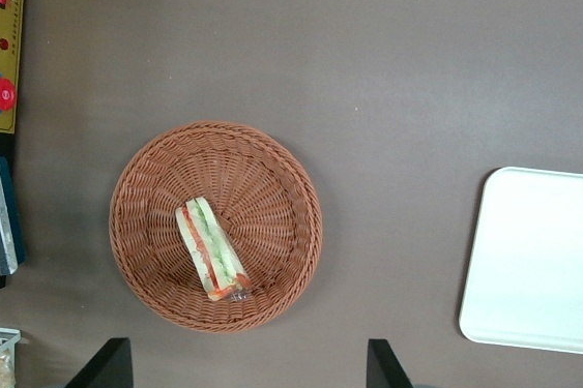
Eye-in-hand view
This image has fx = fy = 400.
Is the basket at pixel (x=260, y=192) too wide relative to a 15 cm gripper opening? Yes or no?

Yes

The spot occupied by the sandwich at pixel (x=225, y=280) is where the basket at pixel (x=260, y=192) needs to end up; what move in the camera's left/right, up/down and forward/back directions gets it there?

Left 4 cm, down 11 cm and back 9 cm

